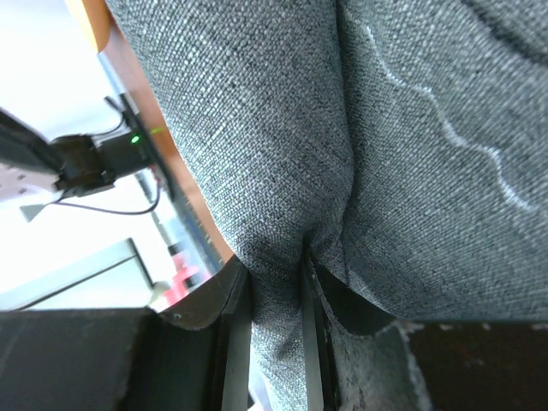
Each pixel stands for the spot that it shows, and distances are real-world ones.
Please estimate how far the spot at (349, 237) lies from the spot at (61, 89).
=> 786 mm
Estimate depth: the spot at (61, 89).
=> 693 mm
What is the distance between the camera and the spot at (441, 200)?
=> 89 mm
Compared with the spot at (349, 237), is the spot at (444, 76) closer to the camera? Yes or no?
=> yes
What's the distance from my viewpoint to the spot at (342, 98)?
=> 99 mm
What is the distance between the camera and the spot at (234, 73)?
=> 85 mm
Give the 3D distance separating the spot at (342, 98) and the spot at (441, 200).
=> 41 mm
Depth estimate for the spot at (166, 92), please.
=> 94 mm
